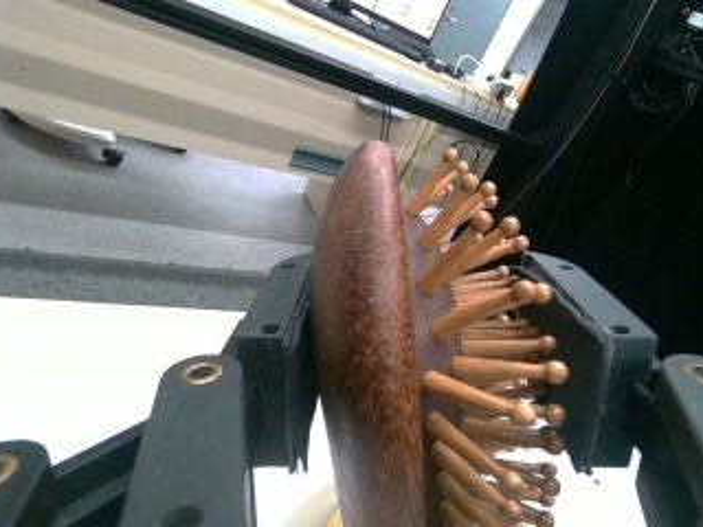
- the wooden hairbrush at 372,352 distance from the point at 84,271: 53.0 inches.
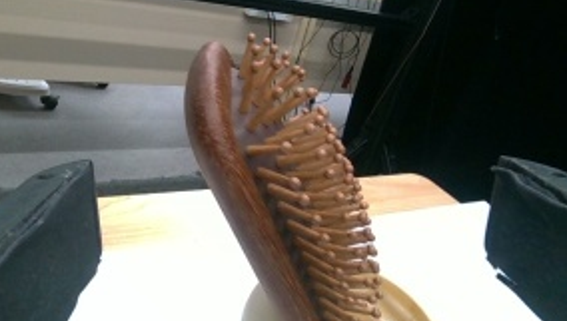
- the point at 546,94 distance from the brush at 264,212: 54.0 inches.
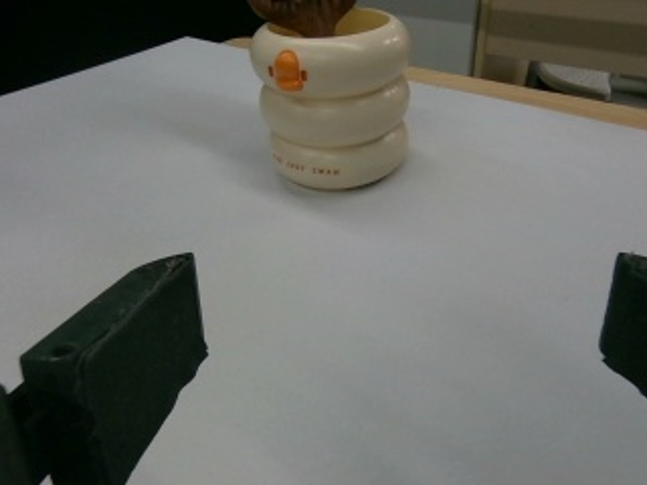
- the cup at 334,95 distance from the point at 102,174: 8.1 inches.
